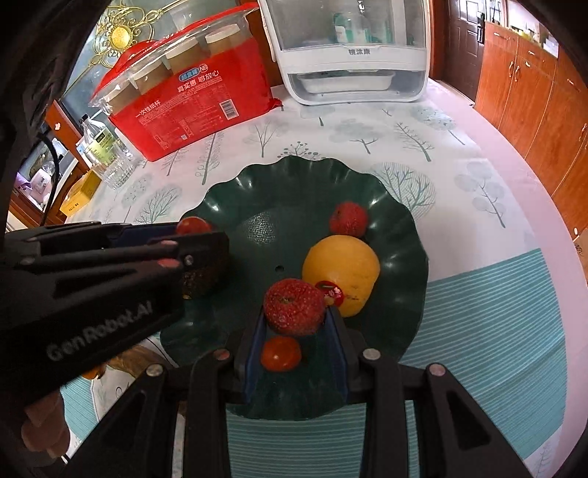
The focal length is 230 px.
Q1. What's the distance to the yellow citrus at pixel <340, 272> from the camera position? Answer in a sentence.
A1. By my estimate, the yellow citrus at pixel <340, 272> is 5.2 in from the camera.

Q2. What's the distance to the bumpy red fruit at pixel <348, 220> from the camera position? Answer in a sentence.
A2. By my estimate, the bumpy red fruit at pixel <348, 220> is 6.8 in from the camera.

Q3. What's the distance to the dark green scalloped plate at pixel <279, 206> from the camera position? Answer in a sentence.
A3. By my estimate, the dark green scalloped plate at pixel <279, 206> is 8.8 in from the camera.

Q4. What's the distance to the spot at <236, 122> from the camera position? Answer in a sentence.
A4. By my estimate, the spot at <236, 122> is 13.8 in from the camera.

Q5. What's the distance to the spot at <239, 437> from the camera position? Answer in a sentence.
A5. By my estimate, the spot at <239, 437> is 5.4 in from the camera.

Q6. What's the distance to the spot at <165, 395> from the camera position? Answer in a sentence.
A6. By my estimate, the spot at <165, 395> is 2.3 in from the camera.

